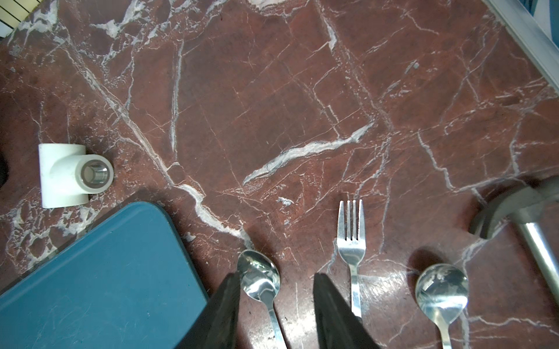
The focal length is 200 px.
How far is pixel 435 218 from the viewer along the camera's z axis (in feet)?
0.539

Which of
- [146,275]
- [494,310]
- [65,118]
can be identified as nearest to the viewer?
[494,310]

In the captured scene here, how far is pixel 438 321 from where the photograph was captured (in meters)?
0.150

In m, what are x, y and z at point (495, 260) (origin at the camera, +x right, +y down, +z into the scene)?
(0.176, 0.066, 0.156)

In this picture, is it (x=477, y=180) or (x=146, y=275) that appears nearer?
(x=477, y=180)

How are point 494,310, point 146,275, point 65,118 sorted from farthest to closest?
1. point 65,118
2. point 146,275
3. point 494,310

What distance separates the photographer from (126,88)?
222 mm

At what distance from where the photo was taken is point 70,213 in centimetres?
23.1

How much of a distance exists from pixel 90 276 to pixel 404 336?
318mm

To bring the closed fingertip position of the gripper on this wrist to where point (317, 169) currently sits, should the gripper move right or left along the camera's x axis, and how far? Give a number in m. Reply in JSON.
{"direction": "right", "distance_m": 0.039}

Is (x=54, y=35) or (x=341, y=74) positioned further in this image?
(x=54, y=35)

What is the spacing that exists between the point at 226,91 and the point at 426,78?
0.183m

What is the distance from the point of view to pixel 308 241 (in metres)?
0.182

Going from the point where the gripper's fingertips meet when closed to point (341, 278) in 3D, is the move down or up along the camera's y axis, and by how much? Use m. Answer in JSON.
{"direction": "down", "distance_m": 0.038}

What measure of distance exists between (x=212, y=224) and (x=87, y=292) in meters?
0.161

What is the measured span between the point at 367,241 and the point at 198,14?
272 mm

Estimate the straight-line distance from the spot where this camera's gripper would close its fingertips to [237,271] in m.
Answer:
0.092

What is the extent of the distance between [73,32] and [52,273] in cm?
26.8

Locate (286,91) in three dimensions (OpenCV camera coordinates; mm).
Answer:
(11, -72, 190)

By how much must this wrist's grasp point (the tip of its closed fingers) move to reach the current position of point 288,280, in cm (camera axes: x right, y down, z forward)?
(1.2, 4.4, 8.9)

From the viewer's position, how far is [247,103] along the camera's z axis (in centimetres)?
19.6

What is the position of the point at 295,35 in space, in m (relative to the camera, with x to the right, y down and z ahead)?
(0.020, -0.123, 0.189)

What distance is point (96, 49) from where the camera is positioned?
0.757 feet

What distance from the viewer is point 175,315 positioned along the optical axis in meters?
0.196

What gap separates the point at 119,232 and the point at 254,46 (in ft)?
0.760

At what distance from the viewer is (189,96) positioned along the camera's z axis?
0.208 metres
